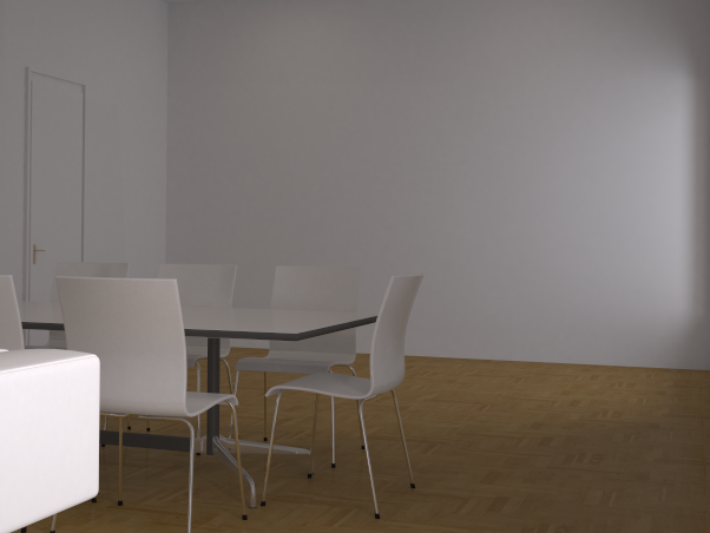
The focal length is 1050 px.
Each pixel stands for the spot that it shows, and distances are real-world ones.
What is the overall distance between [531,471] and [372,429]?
1.23 m

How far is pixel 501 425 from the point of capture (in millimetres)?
6184

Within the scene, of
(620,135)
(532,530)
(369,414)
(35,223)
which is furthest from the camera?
(620,135)

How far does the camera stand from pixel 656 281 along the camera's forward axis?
9.21m

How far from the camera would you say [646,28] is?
918 cm

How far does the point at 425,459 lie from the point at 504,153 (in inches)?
194

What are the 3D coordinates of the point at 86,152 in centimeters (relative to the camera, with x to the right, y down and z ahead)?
(-239, -101, 917)

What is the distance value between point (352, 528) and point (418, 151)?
630cm

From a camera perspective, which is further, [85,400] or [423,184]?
[423,184]

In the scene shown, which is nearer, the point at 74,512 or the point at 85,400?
the point at 85,400

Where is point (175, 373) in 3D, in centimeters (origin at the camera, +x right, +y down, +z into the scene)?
(-62, 36, 356)

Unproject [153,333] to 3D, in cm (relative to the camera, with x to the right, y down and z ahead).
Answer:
(-69, 23, 354)

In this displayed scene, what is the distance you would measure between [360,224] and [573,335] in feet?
7.24

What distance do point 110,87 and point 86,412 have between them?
815cm

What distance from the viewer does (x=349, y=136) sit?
1001 cm

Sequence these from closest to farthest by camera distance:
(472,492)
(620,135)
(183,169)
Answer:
(472,492)
(620,135)
(183,169)

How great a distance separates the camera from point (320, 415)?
6.39 metres

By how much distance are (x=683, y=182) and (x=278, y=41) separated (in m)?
4.00

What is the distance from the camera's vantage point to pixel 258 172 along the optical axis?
33.8ft

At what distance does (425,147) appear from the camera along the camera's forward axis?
979 centimetres

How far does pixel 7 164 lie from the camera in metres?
8.07

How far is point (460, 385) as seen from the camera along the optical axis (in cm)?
789

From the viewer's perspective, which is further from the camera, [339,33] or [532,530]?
[339,33]
